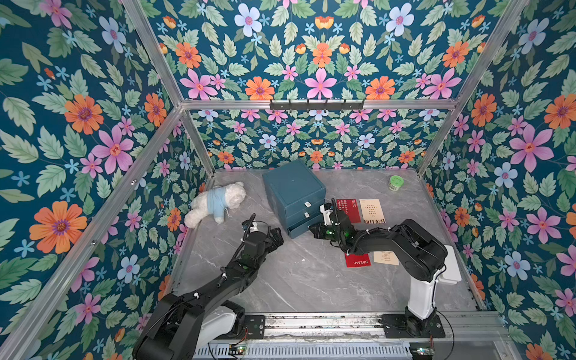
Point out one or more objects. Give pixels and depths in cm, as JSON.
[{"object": "cream postcard red text", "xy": [372, 210], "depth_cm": 106.0}, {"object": "green lidded small cup", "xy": [396, 181], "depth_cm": 111.4}, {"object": "white teddy bear blue shirt", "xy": [215, 201], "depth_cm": 99.3}]
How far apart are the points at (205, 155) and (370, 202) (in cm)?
88.8
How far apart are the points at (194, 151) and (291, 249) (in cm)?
69.3
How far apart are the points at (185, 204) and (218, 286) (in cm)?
63.7
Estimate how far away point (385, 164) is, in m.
1.242
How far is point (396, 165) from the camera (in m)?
1.238
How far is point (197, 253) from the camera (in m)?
0.924
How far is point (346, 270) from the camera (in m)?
0.882
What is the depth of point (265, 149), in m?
1.154
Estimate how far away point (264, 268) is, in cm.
88.9
